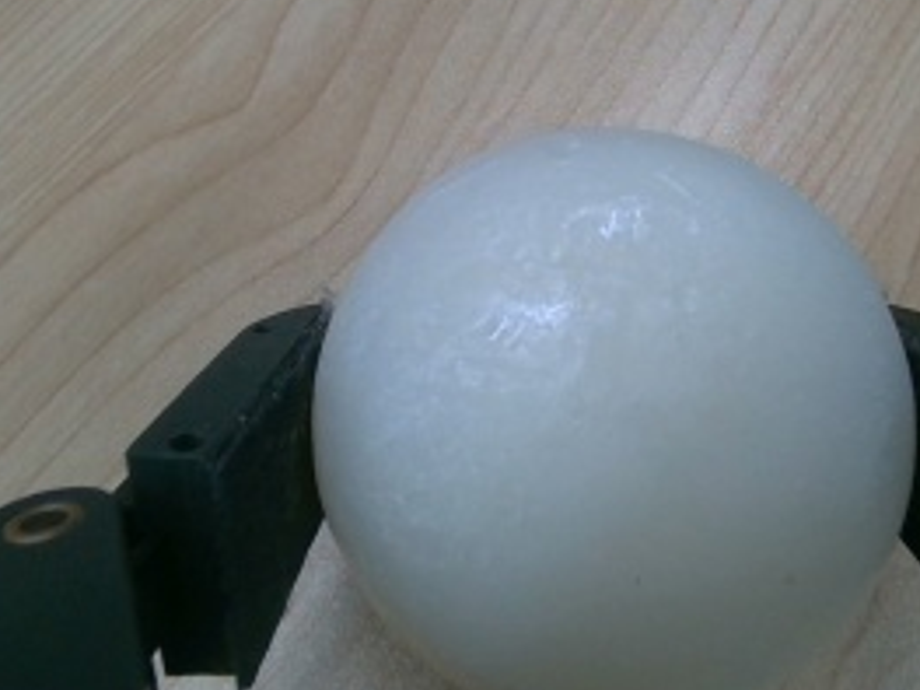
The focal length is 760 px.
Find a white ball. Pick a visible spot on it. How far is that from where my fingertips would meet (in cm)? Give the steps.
Where the fingertips would meet: pixel (579, 359), depth ≈ 11.4 cm
White ball: pixel (613, 422), depth ≈ 6.6 cm
Forward = object depth - fingertip depth = 6.6 - 11.4 = -4.8 cm
Right of the fingertips ≈ -0.1 cm
Down from the fingertips ≈ 0.2 cm
Straight-line distance = √(forward² + right² + down²) = √((-4.8)² + (-0.1)² + 0.2²) = 4.8 cm
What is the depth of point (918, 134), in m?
0.123
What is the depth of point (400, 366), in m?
0.071
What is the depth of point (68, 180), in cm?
13.1
